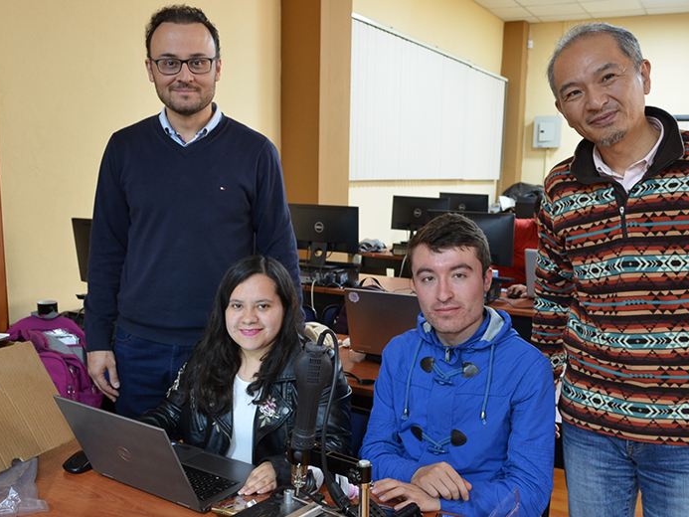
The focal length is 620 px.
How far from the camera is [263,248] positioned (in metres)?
1.94

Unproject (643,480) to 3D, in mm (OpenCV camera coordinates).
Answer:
(667, 495, 1380)

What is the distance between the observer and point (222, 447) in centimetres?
168

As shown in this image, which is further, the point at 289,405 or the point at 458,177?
the point at 458,177

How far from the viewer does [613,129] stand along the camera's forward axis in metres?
1.31

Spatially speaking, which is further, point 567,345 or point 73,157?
point 73,157

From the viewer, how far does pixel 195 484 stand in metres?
1.33

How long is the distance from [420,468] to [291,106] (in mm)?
4030

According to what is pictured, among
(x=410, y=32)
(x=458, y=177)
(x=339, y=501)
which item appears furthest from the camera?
(x=458, y=177)

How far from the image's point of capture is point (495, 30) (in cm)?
885

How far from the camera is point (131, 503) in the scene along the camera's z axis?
4.15 feet

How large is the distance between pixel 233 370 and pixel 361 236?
4625 mm

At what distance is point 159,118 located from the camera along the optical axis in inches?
73.9

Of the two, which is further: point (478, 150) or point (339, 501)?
point (478, 150)

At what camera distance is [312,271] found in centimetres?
378

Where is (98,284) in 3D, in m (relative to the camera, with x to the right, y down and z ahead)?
(-0.75, 0.08, 1.90)

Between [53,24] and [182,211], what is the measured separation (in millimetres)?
2039

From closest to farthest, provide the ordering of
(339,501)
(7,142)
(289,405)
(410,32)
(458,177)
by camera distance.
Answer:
1. (339,501)
2. (289,405)
3. (7,142)
4. (410,32)
5. (458,177)

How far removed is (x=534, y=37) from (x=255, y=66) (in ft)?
20.1

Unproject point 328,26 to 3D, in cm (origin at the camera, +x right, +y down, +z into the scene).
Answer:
(-12, -181, 484)

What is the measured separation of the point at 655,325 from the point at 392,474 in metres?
0.66

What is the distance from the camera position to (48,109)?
3204 mm

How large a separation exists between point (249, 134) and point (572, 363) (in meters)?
1.13
